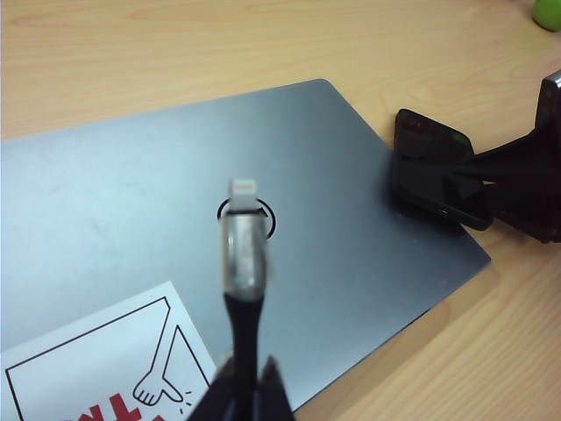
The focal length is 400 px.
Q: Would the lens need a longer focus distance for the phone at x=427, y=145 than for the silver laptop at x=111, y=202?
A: yes
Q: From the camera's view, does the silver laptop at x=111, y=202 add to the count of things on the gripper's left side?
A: yes
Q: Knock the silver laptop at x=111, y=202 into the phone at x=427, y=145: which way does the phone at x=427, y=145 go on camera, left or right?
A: right
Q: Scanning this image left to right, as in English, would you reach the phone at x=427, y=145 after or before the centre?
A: after
